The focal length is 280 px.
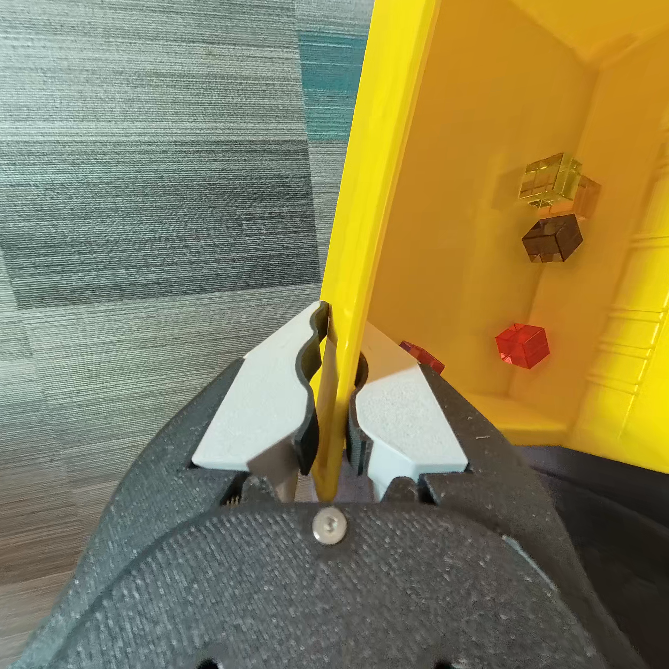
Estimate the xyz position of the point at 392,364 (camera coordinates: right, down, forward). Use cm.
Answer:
(2.0, 1.0, 9.4)

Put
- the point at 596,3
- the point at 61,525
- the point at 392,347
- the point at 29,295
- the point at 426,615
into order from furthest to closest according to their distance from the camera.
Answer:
1. the point at 61,525
2. the point at 29,295
3. the point at 596,3
4. the point at 392,347
5. the point at 426,615

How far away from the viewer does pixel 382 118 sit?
9.1cm

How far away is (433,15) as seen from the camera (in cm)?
7.4

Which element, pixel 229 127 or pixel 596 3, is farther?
pixel 229 127

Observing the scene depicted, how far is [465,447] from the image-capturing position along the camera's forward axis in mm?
68

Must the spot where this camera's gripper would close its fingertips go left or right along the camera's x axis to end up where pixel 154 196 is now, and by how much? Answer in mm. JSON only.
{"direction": "left", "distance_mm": 549}

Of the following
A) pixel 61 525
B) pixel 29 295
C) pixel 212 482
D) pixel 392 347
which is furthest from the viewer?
pixel 61 525

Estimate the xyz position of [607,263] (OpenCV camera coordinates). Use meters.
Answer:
(0.191, -0.049, 0.197)

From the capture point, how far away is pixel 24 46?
2.454 feet

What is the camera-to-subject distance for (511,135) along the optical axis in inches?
7.57

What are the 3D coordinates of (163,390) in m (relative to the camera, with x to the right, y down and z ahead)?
(-0.580, 0.191, 0.952)

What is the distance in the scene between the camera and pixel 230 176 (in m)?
0.889

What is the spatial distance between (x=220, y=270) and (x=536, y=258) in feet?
2.951

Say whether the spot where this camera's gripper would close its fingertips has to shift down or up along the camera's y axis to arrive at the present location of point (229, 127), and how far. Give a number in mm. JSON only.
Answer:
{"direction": "up", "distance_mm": 625}

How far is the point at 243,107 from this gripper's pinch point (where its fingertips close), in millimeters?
1028

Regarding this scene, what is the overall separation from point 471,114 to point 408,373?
7.42 inches

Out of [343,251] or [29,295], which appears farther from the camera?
[29,295]

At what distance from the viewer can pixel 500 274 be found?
21.4 centimetres

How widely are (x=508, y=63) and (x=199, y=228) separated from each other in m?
0.913

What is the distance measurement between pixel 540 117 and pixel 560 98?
21 mm

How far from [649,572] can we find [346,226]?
1.506 ft

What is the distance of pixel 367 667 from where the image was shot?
1.44 inches

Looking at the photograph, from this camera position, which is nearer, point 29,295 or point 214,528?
point 214,528

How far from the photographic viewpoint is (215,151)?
0.870 m

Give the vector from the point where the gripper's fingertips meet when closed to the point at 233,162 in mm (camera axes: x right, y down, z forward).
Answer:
(-318, -528, 731)

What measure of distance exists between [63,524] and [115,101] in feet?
4.463
